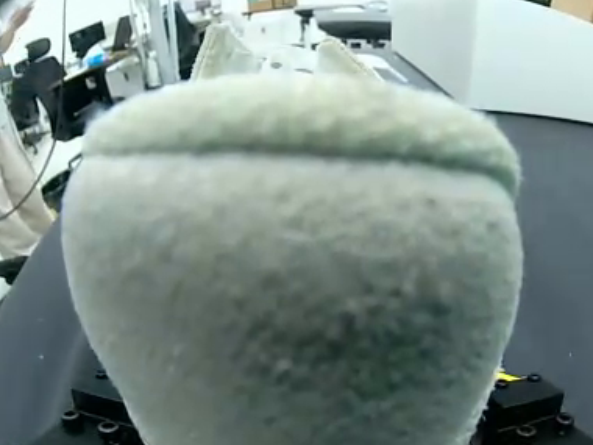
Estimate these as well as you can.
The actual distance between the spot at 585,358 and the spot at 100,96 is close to 2298 mm.
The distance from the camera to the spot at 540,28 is 243 mm.
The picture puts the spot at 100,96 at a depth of 1718 mm.
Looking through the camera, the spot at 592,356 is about 99 mm away.
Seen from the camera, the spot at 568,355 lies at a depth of 104 mm.
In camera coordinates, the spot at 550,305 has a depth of 127 mm.
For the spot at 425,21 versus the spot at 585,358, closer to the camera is the spot at 585,358.
